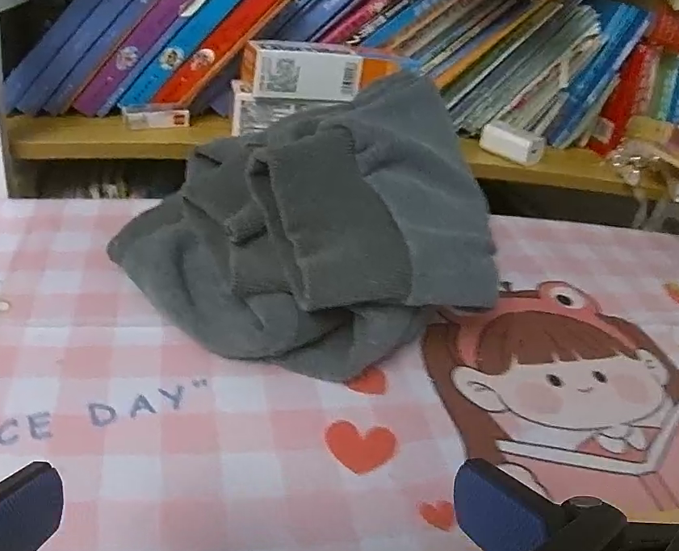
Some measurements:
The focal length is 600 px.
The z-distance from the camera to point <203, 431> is 26.9 cm.
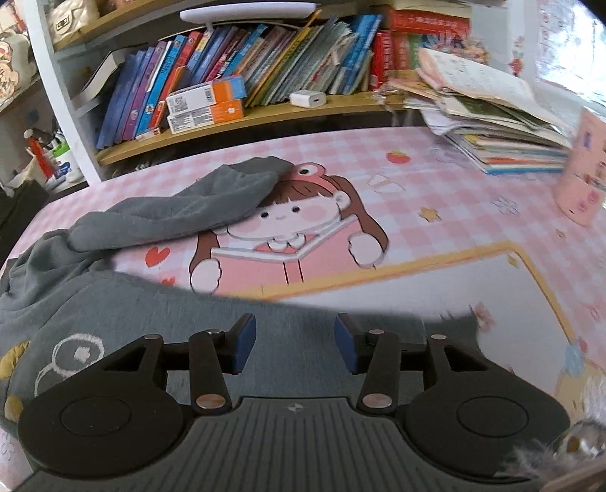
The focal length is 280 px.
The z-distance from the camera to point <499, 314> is 20.0 cm.
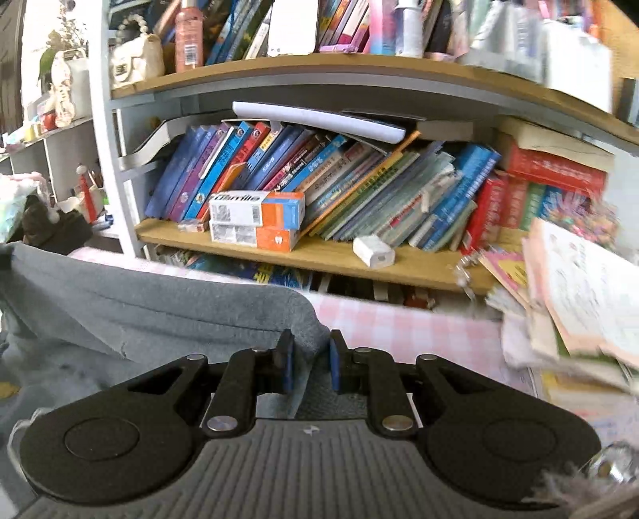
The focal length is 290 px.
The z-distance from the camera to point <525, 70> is 21.3 cm.
